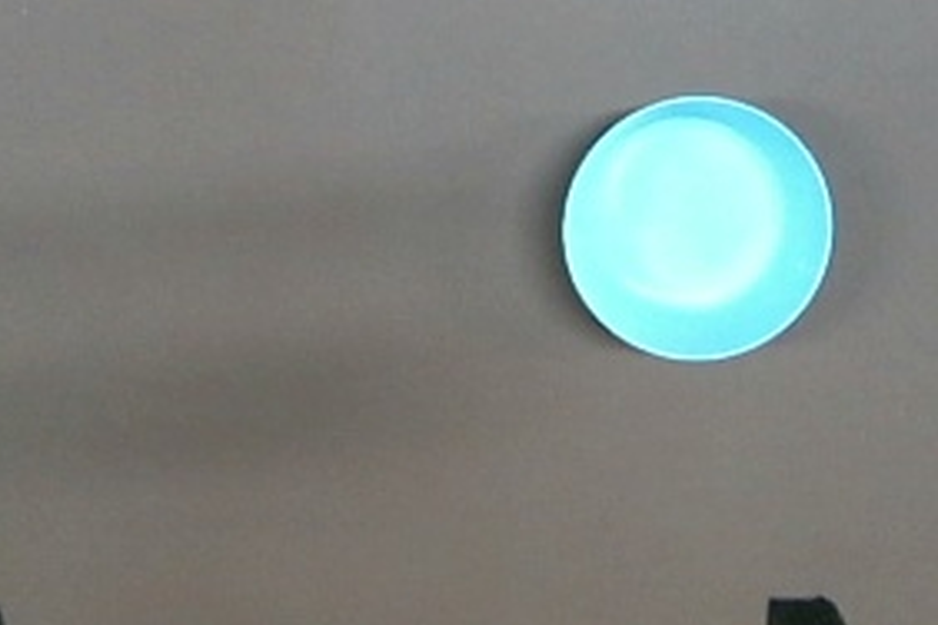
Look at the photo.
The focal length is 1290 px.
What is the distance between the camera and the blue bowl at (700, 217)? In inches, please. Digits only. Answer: 24.1
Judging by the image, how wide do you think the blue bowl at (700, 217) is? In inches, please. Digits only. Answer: 4.8
